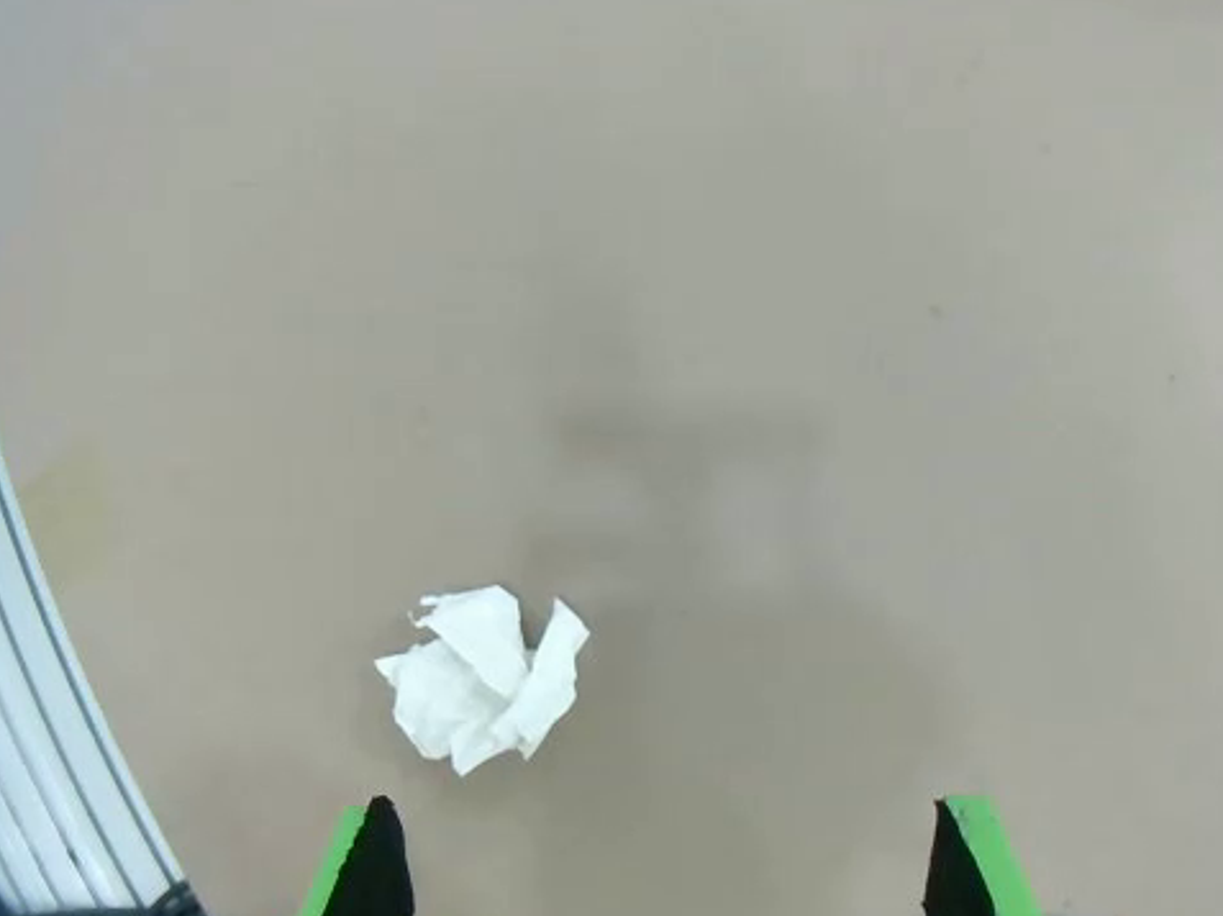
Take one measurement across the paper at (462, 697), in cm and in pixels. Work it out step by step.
True size ≈ 4.9 cm
Edges: (421, 753), (520, 622)
Size in the image = √((520 - 421)² + (753 - 622)²) = 164 px
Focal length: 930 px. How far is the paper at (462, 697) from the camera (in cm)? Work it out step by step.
Depth = focal length × true size / size in the image = 930 × 4.9 / 164 = 27.8 cm
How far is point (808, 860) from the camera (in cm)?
29.3
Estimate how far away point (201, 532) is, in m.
0.283
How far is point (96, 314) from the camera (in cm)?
27.9
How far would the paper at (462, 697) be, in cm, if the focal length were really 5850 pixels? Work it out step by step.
Depth = focal length × true size / size in the image = 5850 × 4.9 / 164 = 174.8 cm
